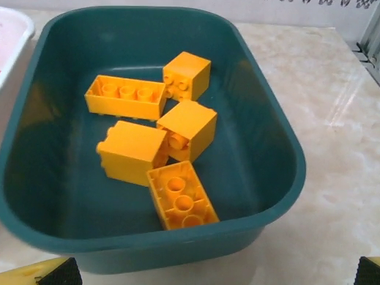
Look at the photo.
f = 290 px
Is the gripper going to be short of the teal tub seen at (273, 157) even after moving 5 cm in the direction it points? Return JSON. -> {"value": true}
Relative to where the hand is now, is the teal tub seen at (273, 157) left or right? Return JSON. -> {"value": "right"}
